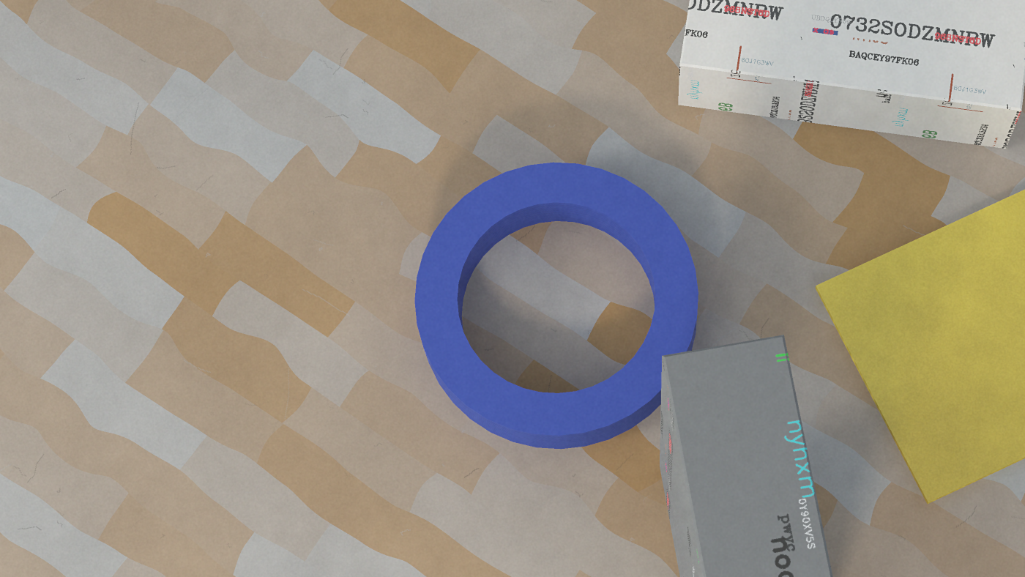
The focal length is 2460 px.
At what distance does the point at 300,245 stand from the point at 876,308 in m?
0.23

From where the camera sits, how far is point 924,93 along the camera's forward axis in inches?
36.88

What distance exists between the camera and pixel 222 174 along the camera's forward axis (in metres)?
0.99

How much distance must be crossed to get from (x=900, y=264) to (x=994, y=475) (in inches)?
3.53

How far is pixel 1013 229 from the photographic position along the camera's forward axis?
963 mm

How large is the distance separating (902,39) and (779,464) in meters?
0.24

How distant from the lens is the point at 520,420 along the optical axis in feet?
3.06

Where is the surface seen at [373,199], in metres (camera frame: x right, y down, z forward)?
(-0.055, -0.036, 0.984)

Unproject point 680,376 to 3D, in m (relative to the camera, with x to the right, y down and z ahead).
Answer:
(0.053, 0.028, 0.781)

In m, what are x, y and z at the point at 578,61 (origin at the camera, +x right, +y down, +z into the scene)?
(0.026, -0.092, 0.996)

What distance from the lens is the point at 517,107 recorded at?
992 mm

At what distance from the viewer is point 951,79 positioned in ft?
3.08

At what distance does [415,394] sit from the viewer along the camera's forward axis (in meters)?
0.96

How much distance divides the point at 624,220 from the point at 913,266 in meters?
0.12

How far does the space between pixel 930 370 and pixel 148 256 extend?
0.31 m

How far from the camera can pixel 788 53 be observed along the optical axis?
0.94 metres

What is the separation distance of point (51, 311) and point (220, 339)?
0.07 m

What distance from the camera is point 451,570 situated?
94.1 centimetres
